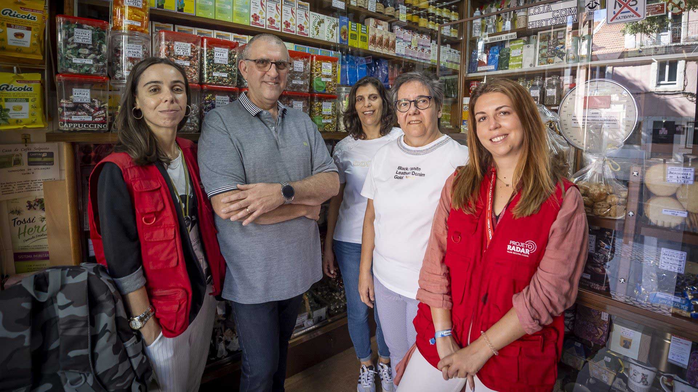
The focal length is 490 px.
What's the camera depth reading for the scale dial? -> The depth is 160 centimeters.
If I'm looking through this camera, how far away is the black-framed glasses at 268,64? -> It's about 166 centimeters away.
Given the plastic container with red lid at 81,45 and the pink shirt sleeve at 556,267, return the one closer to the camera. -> Should be the pink shirt sleeve.
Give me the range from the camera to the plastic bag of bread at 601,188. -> Roughly 155 centimeters.
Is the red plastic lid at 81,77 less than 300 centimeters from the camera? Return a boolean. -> True
